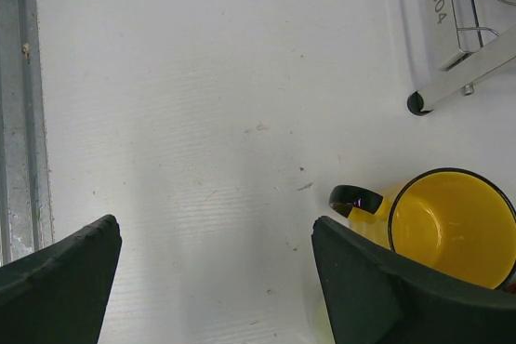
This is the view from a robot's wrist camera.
After mirroring the image top-to-bottom, on which side of the gripper, right or left, would the yellow mug located at [448, 219] sit?

right

Would turning the camera left swing it toward or away from the yellow mug located at [448, 219]?

away from

If the image were rotated by two quarter turns, would the dish rack located at [471, 47] sit on the left or right?

left

Which side should I shove the dish rack located at [471, 47] from, right or left, so it slides out of the frame across the more distant side edge?

right

